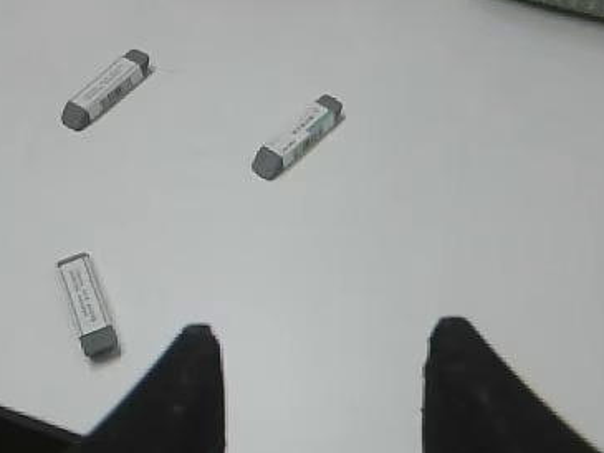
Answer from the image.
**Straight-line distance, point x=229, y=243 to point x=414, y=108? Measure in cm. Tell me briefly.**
From point x=229, y=243 to point x=414, y=108 it is 13.7 cm.

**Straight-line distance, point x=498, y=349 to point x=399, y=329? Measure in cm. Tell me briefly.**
From point x=498, y=349 to point x=399, y=329 it is 4.6 cm.

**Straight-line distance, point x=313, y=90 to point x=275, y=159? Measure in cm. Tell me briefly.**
From point x=313, y=90 to point x=275, y=159 it is 7.0 cm.

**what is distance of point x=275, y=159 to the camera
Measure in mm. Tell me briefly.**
Measured from the camera, point x=275, y=159 is 427 mm away.

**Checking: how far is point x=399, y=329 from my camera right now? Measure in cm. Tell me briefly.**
The camera is separated from point x=399, y=329 by 37.7 cm.

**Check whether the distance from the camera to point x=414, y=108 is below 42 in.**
Yes

